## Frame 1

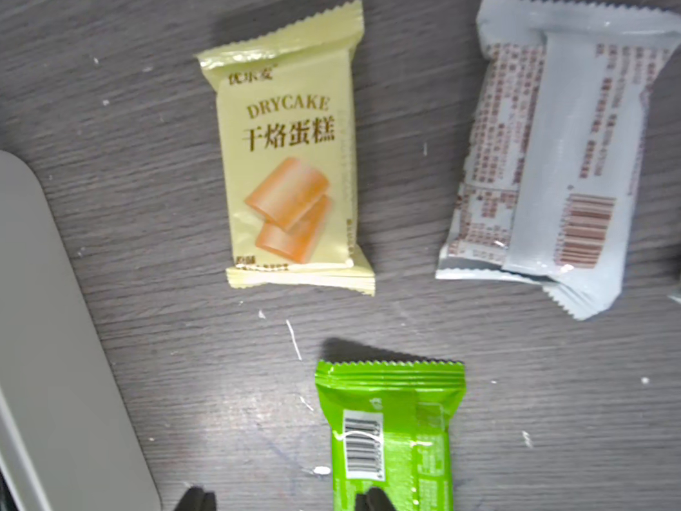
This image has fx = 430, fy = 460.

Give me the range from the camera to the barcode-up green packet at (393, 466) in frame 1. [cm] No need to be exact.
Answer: I'd say 16 cm.
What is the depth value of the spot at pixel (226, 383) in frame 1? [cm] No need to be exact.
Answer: The spot at pixel (226, 383) in frame 1 sits about 18 cm away.
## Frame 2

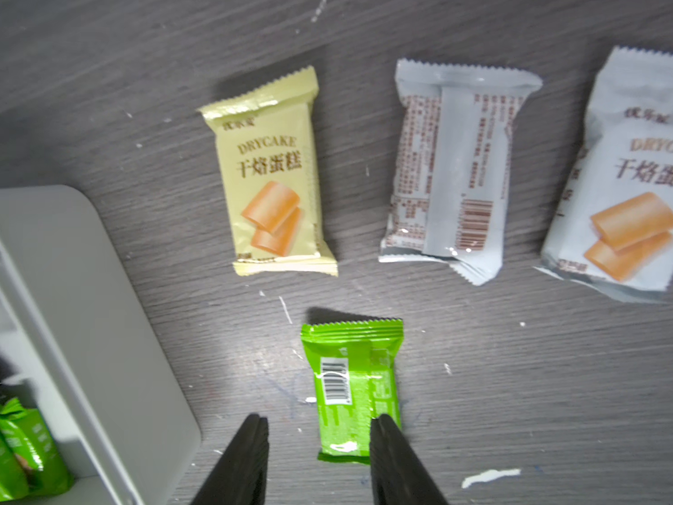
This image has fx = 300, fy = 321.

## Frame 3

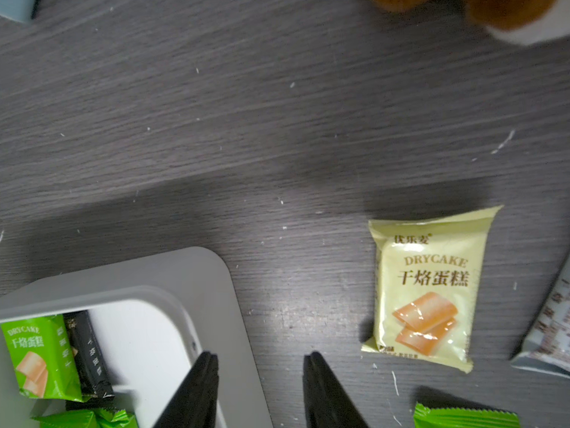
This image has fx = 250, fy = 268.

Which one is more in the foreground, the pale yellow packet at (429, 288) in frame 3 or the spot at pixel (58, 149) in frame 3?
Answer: The pale yellow packet at (429, 288) in frame 3.
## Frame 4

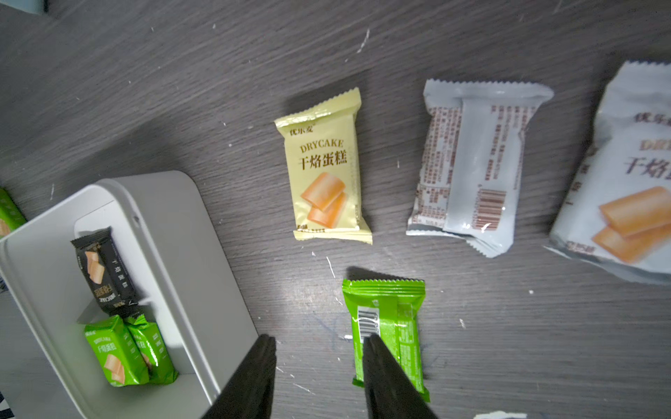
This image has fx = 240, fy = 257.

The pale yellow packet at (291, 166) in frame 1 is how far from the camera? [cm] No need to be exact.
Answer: Looks like 14 cm.
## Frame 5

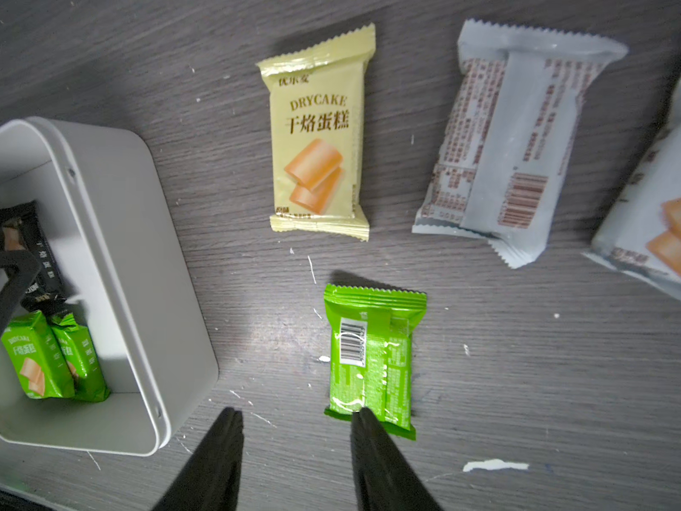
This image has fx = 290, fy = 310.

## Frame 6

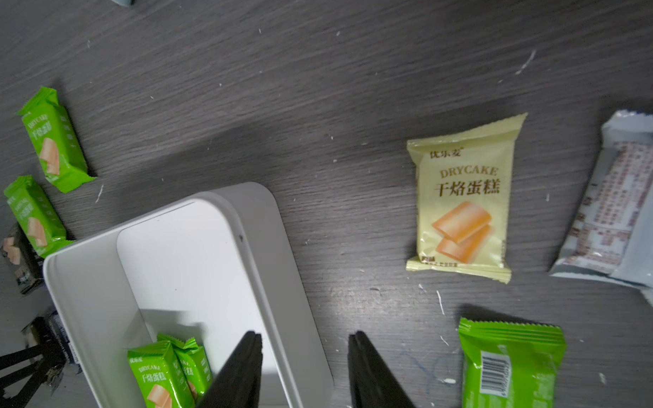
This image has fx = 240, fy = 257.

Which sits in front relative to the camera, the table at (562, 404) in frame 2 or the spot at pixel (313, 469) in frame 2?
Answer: The closer one is the table at (562, 404) in frame 2.
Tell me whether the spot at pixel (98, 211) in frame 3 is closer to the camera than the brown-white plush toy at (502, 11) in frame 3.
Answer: No
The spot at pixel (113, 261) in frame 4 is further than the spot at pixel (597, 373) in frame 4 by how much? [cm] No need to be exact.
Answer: About 9 cm.
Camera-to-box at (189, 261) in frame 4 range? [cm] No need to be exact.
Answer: 17 cm from the camera.
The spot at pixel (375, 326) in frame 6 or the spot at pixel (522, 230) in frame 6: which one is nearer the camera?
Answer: Going with the spot at pixel (522, 230) in frame 6.
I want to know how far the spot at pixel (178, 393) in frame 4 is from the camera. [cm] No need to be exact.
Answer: It's about 23 cm away.
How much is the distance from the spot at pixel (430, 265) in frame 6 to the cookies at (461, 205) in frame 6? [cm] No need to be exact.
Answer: Around 4 cm.
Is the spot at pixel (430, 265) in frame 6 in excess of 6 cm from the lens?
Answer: Yes
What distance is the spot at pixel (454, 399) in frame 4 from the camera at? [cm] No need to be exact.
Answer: 17 cm.
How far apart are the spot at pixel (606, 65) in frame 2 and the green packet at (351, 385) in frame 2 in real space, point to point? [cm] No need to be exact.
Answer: approx 17 cm
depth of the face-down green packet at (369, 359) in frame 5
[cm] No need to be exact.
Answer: I'd say 16 cm.
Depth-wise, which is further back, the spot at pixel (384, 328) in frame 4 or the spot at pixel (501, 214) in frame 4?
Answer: That would be the spot at pixel (384, 328) in frame 4.
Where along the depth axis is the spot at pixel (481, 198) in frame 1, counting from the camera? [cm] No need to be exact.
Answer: Maybe 14 cm.
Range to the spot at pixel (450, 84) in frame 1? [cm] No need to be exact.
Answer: Roughly 15 cm.
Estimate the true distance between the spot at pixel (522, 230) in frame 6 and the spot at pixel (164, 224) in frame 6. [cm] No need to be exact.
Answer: Around 26 cm, point to point.
